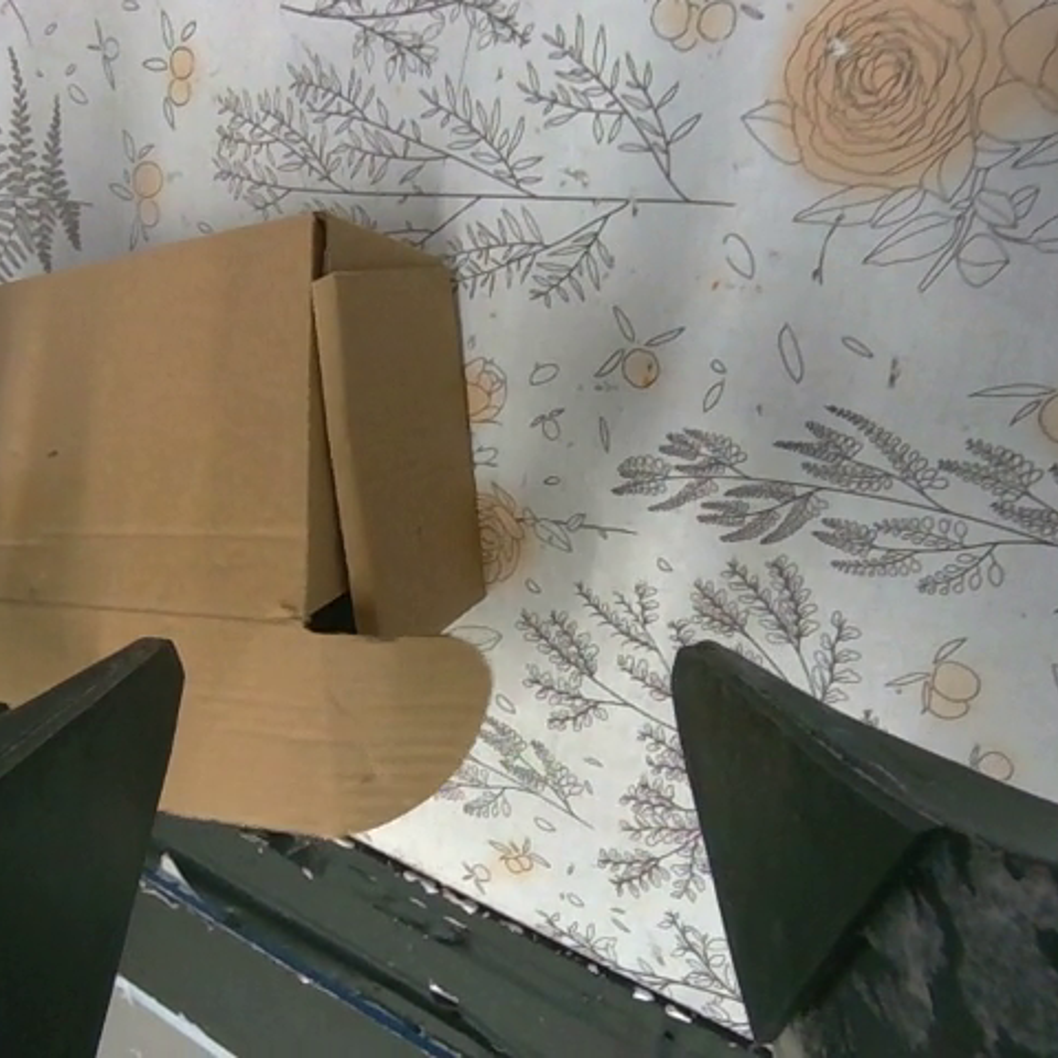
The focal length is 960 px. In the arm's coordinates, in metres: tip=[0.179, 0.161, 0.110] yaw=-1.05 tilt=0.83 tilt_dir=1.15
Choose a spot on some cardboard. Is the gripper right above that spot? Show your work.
Cardboard: pixel (190, 397)
Where the gripper would land: (662, 527)
Error right in the image ≈ -0.095 m
Error up in the image ≈ 0.033 m
Image right, in the arm's axes = (cos(yaw), sin(yaw)) = (cos(-1.05), sin(-1.05)) = (0.498, -0.867)
Image up, in the arm's axes = (-sin(yaw), cos(yaw)) = (0.867, 0.498)
Move = error right × image right + error up × image up = -0.095 × (0.498, -0.867) + 0.033 × (0.867, 0.498) = (-0.019, 0.099) m
New position = tip + move = (0.179, 0.161) + (-0.019, 0.099) = (0.160, 0.260) m
Distance to move = √((-0.019)² + 0.099²) = 0.101 m
Lined up (within 0.02 m)? 0.101 ≥ 0.02, so no
